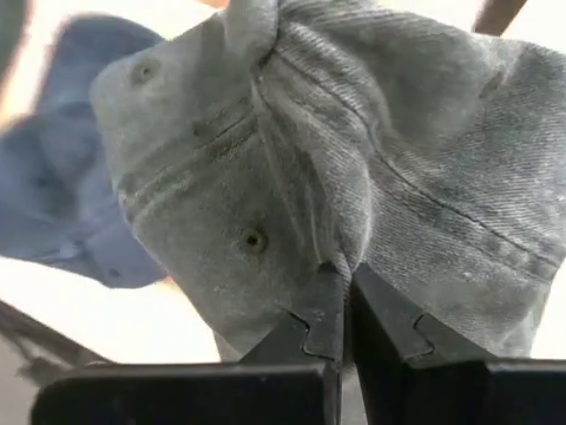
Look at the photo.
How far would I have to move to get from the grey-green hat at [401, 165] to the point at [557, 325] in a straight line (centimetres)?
27.2 cm.

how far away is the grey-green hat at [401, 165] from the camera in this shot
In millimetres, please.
113 mm.

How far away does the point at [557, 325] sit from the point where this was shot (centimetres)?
28.6 cm.

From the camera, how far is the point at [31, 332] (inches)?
14.4 in.

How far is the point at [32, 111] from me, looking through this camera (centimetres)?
34.2 cm.

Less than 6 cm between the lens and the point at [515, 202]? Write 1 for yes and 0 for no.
0

